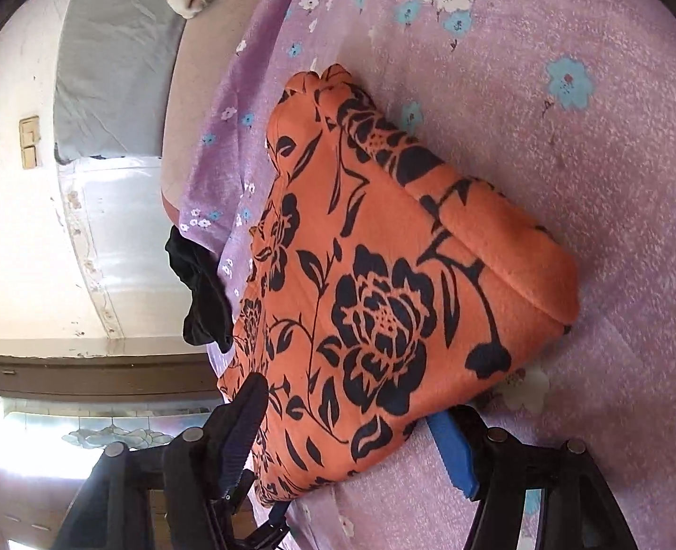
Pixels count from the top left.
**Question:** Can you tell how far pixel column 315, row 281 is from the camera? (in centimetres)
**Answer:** About 15.6cm.

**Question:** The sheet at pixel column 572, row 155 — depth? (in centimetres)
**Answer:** About 6.3cm.

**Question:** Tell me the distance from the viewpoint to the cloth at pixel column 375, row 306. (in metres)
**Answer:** About 0.114m.

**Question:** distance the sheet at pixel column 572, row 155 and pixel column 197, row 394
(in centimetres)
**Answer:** About 143.7cm.

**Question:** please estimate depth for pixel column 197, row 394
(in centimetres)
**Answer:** About 115.4cm.

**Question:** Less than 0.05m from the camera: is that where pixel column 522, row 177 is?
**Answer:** Nope.

